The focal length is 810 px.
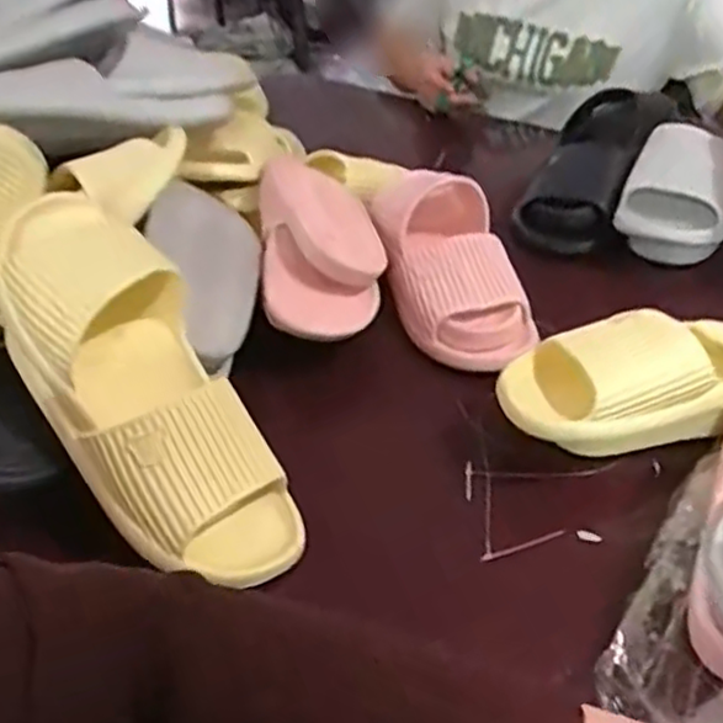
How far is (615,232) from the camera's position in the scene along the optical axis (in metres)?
0.812

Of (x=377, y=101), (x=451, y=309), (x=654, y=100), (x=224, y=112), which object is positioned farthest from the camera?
(x=377, y=101)

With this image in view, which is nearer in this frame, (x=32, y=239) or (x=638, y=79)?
(x=32, y=239)

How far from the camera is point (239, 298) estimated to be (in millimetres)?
743

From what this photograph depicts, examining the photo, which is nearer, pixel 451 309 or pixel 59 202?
pixel 59 202

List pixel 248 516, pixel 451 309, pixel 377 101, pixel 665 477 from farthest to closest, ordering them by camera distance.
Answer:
pixel 377 101 → pixel 451 309 → pixel 665 477 → pixel 248 516

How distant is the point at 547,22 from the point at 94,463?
3.122 ft

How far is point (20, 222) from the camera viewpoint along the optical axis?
56.7 centimetres

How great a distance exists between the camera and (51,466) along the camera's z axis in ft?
1.716

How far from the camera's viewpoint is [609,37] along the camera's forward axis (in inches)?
44.75

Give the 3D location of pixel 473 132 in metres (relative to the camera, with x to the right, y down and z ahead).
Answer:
(0.166, -0.340, 1.208)

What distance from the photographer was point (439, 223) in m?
0.835

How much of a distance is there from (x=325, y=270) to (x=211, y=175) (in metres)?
0.191

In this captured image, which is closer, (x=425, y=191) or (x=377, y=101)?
(x=425, y=191)

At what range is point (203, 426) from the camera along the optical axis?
512 millimetres

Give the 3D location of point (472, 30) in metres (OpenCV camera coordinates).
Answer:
(0.162, -0.483, 1.190)

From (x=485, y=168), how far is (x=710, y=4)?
37.0 cm

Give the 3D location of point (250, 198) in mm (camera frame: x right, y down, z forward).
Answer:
(-118, -173, 869)

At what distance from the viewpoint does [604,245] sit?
818 millimetres

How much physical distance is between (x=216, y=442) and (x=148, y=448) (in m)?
0.041

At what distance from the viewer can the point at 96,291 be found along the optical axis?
0.509 m

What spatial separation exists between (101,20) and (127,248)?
391 mm

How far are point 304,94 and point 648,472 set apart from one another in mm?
708
